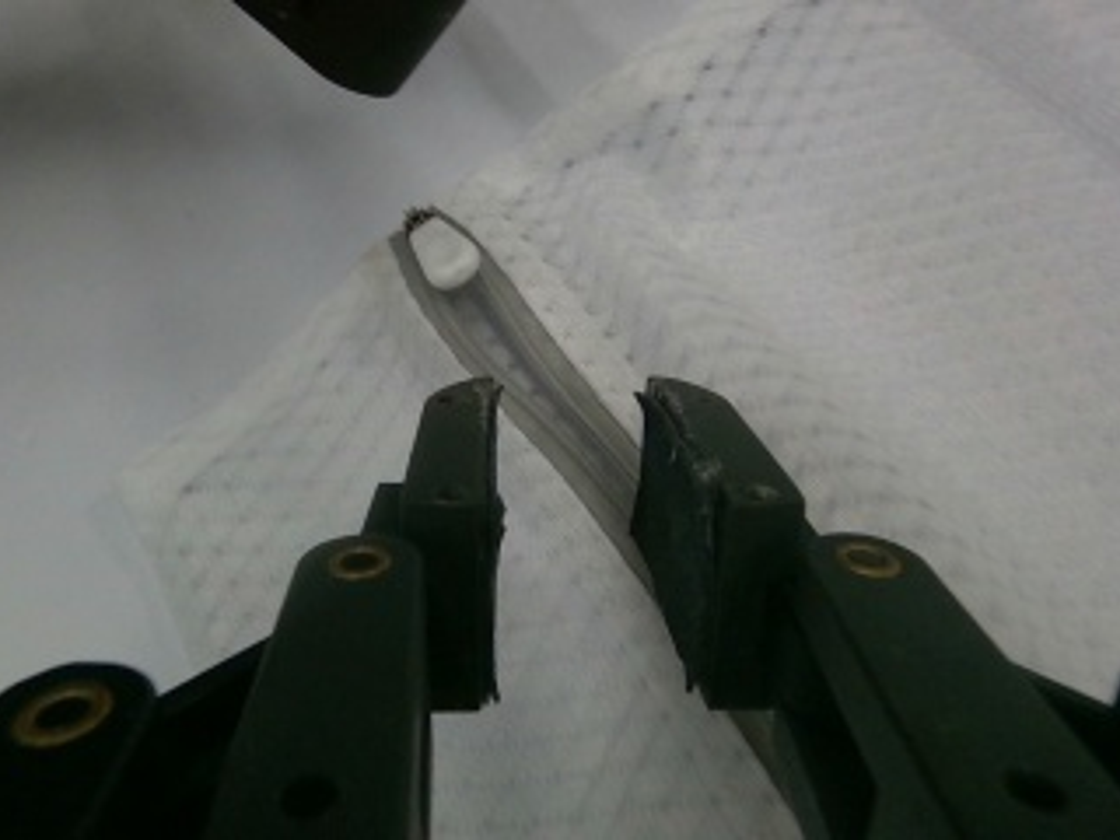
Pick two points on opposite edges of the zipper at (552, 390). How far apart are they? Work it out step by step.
Real size ≈ 1.5 cm
Opposite edges: (516, 419), (577, 372)
Size in pixels = √((577 − 516)² + (419 − 372)²) = 77 px
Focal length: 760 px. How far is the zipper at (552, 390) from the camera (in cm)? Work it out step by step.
Distance = focal length × real size ÷ size in pixels = 760 × 1.5 ÷ 77 = 14.8 cm
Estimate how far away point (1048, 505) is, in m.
0.119
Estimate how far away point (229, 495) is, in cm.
15.4
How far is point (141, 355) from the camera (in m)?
0.176
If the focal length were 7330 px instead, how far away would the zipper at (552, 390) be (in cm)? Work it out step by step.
Distance = focal length × real size ÷ size in pixels = 7330 × 1.5 ÷ 77 = 142.8 cm
